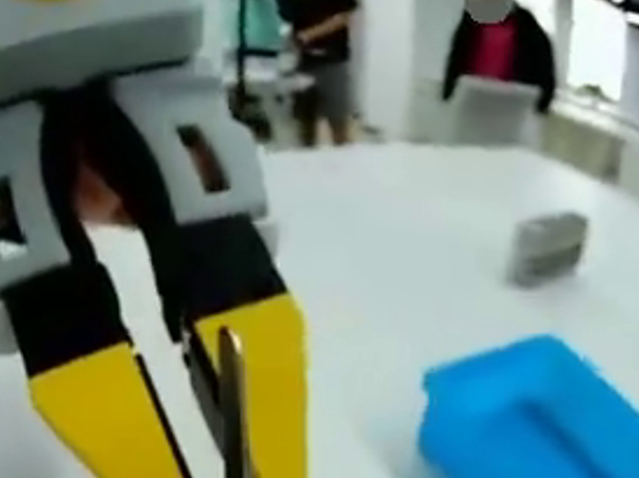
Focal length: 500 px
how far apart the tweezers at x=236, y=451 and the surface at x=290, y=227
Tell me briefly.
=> approx 51.0 centimetres
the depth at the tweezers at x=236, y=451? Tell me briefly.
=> 7.7 centimetres, roughly.
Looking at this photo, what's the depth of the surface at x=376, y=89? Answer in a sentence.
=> I'd estimate 441.3 centimetres.
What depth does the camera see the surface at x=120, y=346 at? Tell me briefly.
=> 8.4 centimetres.
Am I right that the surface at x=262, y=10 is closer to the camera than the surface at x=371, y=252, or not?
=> no
